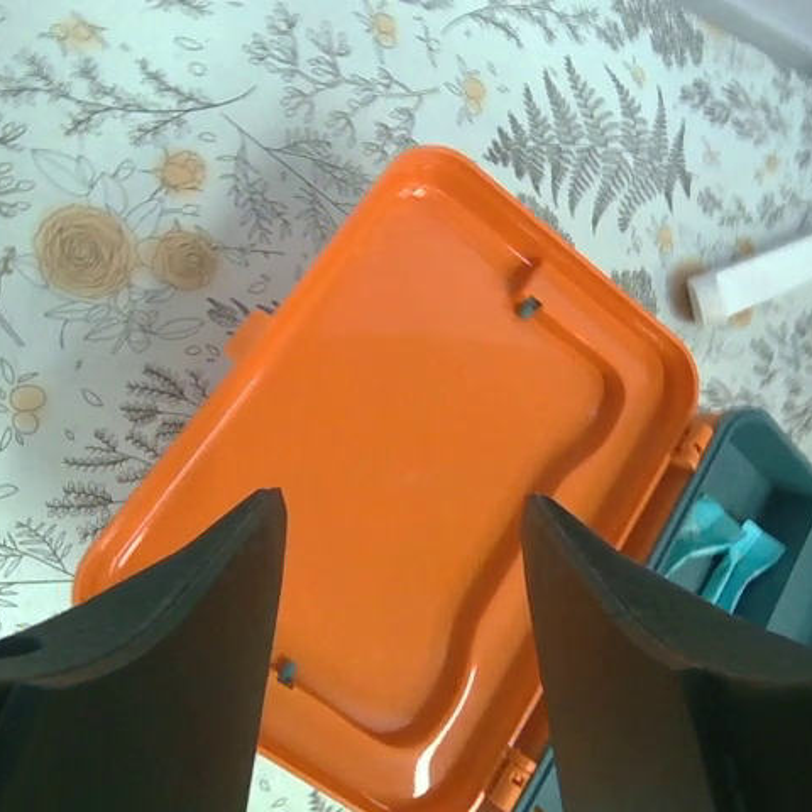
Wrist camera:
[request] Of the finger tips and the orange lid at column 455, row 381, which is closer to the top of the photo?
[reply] the orange lid at column 455, row 381
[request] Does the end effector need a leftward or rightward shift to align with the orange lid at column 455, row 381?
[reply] right
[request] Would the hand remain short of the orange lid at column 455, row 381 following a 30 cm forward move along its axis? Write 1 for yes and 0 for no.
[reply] 0
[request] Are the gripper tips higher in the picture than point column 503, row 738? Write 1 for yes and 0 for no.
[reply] 1
